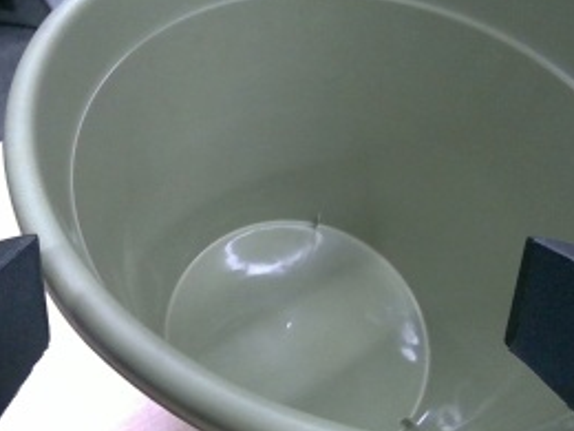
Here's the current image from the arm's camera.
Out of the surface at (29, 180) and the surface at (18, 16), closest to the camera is the surface at (29, 180).
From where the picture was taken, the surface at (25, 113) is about twelve centimetres away.
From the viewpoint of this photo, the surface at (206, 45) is twenty centimetres away.
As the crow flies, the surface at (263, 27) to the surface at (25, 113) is twelve centimetres.
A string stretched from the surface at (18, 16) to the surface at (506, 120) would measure one hundred seventy-seven centimetres.
